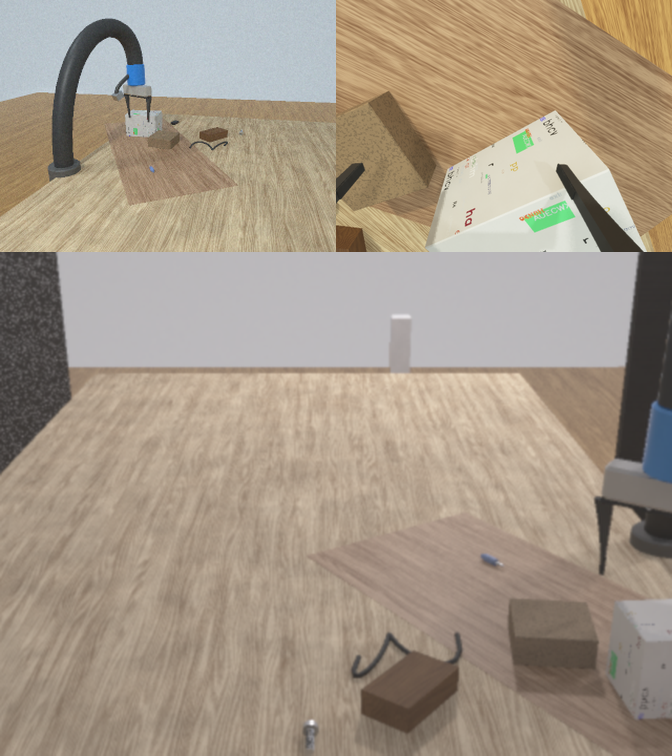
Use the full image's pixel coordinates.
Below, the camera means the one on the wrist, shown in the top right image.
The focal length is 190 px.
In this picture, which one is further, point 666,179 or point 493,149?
point 666,179

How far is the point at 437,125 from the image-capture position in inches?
7.03

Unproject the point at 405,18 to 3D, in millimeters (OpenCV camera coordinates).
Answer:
(-76, -83, 138)

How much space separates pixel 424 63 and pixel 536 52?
0.307ft

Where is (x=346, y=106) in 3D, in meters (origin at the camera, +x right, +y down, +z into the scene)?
(-0.149, -0.018, 0.162)

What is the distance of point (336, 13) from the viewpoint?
0.430ft

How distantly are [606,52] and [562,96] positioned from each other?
0.05 meters

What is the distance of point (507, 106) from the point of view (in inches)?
6.96

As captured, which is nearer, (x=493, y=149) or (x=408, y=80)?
(x=408, y=80)

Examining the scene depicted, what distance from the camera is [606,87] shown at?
0.18m

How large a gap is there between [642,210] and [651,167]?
0.07 metres

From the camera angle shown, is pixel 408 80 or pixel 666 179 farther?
pixel 666 179

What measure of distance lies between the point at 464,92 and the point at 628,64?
0.459ft

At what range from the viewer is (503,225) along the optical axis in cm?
11.8

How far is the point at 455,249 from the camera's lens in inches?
4.96

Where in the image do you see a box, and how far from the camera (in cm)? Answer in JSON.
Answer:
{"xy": [369, 144], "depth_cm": 14.3}

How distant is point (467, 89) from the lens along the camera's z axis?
0.546 ft

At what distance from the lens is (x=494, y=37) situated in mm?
150
